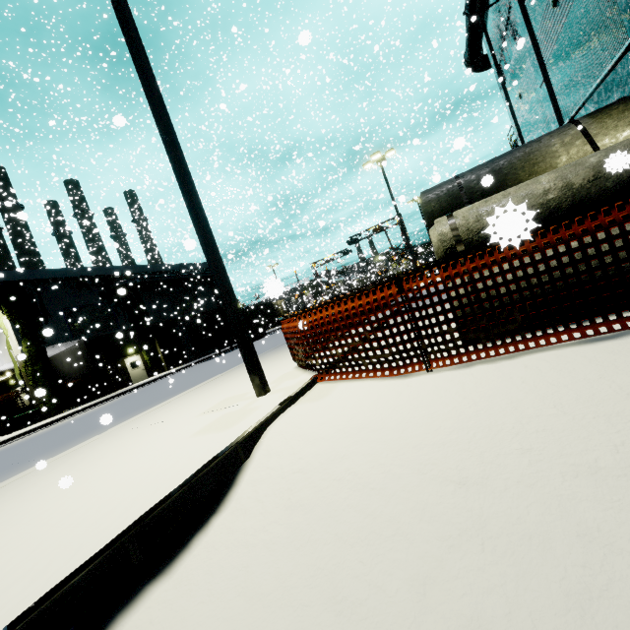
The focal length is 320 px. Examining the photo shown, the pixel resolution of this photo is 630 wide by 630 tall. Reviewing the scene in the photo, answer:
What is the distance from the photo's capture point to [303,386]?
5324mm

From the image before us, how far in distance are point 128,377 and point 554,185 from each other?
31.6 metres

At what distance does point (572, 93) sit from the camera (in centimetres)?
1309

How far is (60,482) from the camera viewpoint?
143 inches

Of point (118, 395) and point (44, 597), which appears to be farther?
point (118, 395)

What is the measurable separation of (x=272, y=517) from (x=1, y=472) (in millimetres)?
10297

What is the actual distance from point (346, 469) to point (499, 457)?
1.09 meters

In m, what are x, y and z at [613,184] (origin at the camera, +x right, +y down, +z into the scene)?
(3.48, -1.52, 3.67)

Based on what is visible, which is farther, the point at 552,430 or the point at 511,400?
the point at 511,400

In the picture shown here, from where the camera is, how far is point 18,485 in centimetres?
499

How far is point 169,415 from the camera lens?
247 inches

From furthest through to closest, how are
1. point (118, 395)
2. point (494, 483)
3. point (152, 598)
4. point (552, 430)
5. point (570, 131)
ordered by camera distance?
point (118, 395), point (570, 131), point (152, 598), point (552, 430), point (494, 483)

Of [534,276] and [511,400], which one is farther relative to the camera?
[534,276]

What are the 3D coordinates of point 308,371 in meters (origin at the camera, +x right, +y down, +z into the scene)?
(-0.11, 1.01, 5.62)

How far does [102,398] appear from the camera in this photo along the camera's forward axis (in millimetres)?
23391

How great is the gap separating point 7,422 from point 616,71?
112 feet

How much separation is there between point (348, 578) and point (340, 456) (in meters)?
0.95

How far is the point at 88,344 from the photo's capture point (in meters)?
25.4

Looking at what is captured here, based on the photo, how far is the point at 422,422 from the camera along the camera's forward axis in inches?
102

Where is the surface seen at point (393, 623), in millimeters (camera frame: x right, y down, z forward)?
(362, 1427, 1457)

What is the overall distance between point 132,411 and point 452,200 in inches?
514

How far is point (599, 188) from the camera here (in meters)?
3.73

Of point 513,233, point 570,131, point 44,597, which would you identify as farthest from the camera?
point 570,131
